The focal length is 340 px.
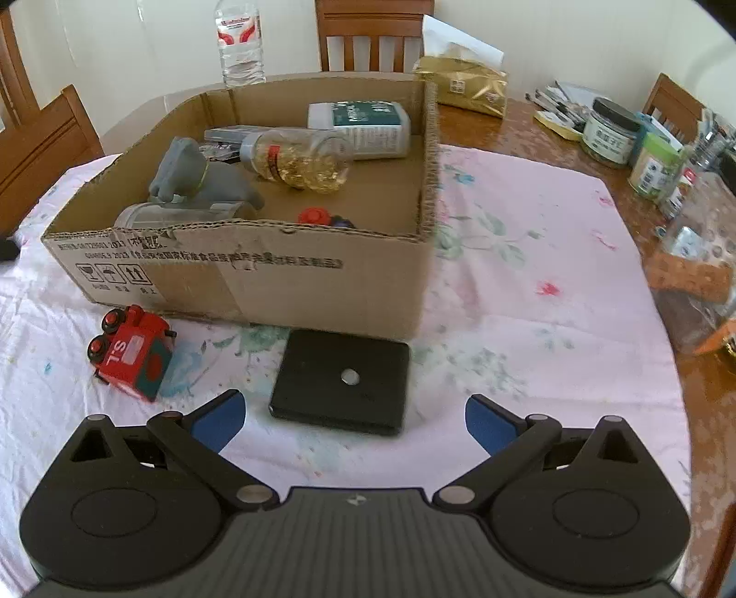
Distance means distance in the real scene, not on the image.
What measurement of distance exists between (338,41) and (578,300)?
44.57 inches

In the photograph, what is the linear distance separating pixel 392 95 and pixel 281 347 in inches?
10.09

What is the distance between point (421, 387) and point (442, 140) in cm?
28.1

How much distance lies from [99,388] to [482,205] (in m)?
0.315

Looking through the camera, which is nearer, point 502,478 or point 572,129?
point 502,478

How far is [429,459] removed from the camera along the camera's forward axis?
0.152m

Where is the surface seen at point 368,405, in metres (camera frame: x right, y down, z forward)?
(0.005, 0.043, 0.161)

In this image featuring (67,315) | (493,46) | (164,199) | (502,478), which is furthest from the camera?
(493,46)

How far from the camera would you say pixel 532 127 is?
0.366 meters

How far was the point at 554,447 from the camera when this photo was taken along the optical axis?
0.250 feet

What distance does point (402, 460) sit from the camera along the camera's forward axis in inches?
5.99

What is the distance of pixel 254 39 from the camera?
0.337m

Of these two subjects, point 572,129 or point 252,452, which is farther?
point 572,129

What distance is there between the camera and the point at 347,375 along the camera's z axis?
169 mm

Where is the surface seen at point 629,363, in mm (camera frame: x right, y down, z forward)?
(179, 31, 172)

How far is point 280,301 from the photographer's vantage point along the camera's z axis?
166mm

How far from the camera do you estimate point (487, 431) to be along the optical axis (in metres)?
0.111

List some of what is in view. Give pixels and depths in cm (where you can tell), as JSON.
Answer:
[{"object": "red toy train", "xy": [131, 352], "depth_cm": 15.8}, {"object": "cardboard box", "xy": [285, 276], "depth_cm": 15.0}, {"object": "flat black block", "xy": [343, 380], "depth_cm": 16.8}, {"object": "grey toy", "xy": [193, 177], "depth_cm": 18.3}, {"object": "gold tissue pack", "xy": [465, 85], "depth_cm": 35.5}, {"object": "plastic jar", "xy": [699, 267]}]
